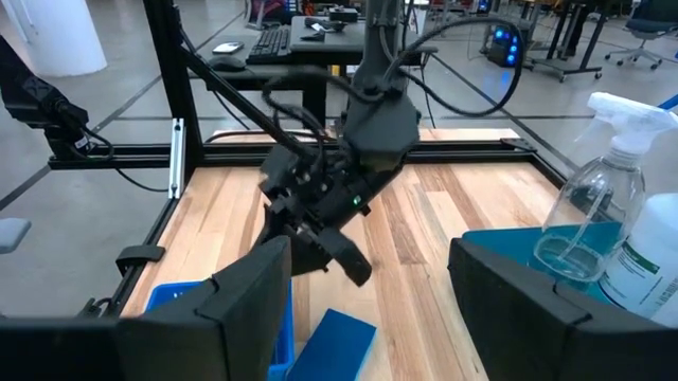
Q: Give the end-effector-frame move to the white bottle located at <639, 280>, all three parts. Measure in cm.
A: 32.2 right, 17.1 down, 22.5 forward
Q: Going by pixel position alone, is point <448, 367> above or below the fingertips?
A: below
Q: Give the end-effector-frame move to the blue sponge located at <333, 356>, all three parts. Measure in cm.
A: 1.7 left, 24.5 down, 19.3 forward
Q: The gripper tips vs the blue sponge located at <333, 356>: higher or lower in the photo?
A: higher
